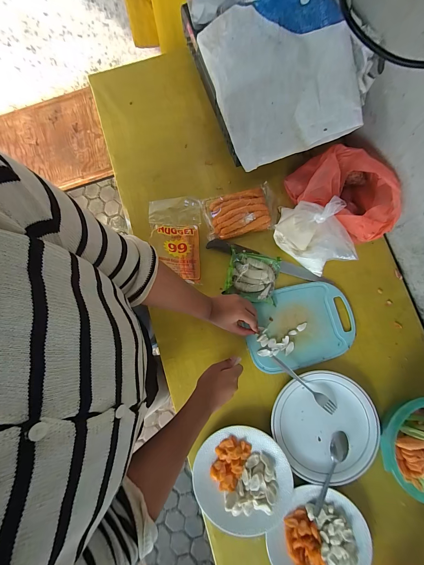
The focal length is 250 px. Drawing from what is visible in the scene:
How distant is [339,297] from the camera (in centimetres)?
58.3

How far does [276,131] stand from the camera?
536 millimetres

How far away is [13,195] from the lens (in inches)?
7.75

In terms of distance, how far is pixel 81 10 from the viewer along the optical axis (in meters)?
0.847

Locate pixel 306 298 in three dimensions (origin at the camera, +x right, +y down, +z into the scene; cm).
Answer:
(22.2, 3.8, 58.6)

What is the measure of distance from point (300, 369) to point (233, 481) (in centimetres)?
27.4

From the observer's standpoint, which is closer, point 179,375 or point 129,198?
point 179,375

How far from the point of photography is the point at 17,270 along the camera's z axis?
0.182m

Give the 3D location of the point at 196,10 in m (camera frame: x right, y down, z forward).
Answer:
(-0.036, -0.641, 0.588)

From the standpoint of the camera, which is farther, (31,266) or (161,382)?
(161,382)

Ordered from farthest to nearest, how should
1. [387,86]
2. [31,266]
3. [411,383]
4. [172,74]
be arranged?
1. [172,74]
2. [411,383]
3. [387,86]
4. [31,266]

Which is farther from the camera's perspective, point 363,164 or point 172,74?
point 172,74

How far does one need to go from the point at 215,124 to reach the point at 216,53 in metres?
0.138

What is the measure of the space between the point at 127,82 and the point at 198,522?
1799mm

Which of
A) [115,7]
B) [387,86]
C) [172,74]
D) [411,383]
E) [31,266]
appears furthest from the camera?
[115,7]

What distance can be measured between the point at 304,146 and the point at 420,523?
825 millimetres

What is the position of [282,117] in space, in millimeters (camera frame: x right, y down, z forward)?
(151, -350, 531)

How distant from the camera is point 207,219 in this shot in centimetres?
61.2

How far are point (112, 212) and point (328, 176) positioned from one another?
114.4cm

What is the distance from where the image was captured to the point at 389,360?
560 mm

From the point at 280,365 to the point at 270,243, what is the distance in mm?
286

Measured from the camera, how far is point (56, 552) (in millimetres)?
183

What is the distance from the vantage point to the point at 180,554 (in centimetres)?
119.8
